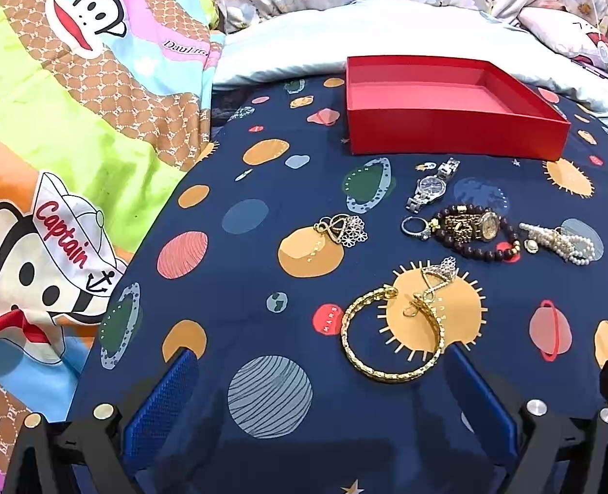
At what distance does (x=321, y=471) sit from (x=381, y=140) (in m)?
0.27

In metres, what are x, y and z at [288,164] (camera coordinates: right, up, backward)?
(-0.016, 0.083, -0.293)

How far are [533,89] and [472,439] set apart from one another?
58.0 cm

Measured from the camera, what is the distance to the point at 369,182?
25.2cm

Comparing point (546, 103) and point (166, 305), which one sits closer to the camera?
point (166, 305)

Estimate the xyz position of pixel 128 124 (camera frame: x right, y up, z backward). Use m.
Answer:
(-0.258, 0.181, -0.356)

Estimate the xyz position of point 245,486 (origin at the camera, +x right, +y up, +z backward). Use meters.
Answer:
(-0.032, -0.123, -0.115)

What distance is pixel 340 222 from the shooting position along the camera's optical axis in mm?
227

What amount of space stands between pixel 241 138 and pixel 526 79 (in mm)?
524

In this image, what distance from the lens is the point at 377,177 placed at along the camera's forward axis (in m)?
0.26

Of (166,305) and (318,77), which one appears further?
(318,77)

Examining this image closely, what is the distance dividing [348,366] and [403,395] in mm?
34

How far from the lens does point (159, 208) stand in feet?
1.17

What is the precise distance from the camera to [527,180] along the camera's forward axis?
22.6 centimetres

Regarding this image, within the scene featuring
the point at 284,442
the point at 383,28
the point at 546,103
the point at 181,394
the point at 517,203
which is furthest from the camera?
the point at 383,28

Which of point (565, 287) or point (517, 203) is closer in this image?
point (565, 287)

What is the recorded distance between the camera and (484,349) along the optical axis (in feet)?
0.47

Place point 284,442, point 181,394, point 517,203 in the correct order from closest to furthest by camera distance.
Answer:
point 181,394, point 284,442, point 517,203

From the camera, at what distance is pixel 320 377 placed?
15.2 centimetres

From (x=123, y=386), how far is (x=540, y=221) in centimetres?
34.4

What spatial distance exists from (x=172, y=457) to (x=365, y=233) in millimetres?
199

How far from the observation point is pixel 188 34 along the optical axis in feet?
1.83

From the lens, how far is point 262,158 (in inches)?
12.29
